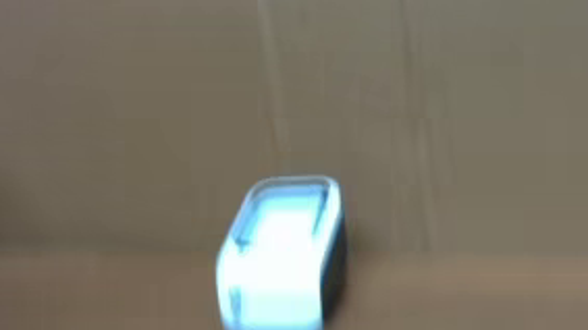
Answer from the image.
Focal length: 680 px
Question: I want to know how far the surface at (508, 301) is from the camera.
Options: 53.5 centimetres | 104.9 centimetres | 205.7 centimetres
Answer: 53.5 centimetres

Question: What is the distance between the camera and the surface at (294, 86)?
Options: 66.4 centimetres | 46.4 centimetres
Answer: 66.4 centimetres

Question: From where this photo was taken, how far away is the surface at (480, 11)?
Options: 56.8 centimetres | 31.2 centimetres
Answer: 56.8 centimetres

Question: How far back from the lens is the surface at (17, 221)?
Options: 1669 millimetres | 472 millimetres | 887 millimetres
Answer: 887 millimetres

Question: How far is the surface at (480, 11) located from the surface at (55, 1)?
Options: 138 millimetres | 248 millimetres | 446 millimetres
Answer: 446 millimetres

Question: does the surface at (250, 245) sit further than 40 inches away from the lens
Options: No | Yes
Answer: No

